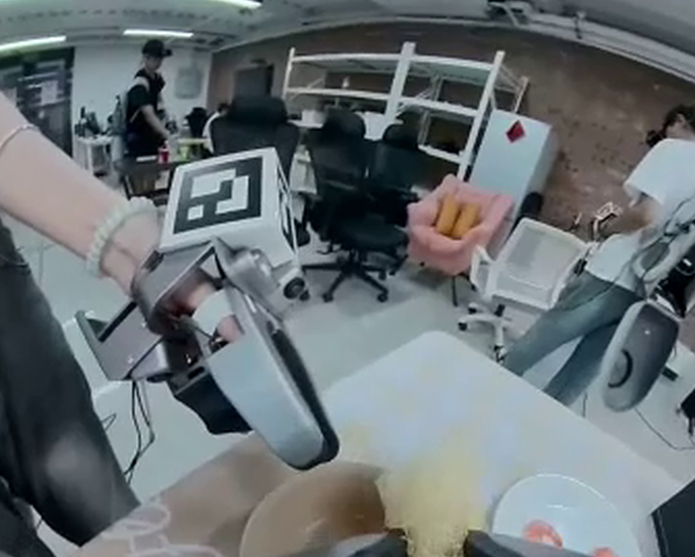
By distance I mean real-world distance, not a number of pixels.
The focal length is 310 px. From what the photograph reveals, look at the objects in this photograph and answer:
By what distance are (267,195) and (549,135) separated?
291.5cm

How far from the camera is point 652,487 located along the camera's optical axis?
0.185 metres

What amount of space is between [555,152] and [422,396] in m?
3.202

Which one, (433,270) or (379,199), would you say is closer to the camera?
(379,199)

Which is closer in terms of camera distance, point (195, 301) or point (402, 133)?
point (195, 301)

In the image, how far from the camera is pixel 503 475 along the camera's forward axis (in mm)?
216

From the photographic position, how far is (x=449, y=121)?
3.348 metres

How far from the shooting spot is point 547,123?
2730mm

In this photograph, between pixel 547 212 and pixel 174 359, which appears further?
pixel 547 212

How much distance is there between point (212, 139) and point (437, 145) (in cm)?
243.3

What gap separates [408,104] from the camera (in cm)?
326.6

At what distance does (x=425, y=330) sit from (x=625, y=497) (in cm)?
183.5

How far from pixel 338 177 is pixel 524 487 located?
2.271m

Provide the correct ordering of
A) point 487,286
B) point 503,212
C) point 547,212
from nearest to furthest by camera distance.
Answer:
point 487,286
point 503,212
point 547,212

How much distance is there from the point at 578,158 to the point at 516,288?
1.886 metres

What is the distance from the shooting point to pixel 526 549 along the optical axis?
0.054 meters

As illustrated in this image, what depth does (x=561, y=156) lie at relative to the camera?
2670 mm

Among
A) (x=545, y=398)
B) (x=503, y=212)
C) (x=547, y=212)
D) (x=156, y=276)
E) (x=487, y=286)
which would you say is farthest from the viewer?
(x=547, y=212)

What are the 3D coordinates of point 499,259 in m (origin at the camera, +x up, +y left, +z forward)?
(0.145, -0.859, 1.710)

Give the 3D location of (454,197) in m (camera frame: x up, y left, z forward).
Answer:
(0.728, -0.875, 2.673)

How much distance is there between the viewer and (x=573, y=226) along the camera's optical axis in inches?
103.81

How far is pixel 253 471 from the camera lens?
220mm

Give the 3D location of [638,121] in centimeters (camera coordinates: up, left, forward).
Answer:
(165.9, -238.6, 208.6)
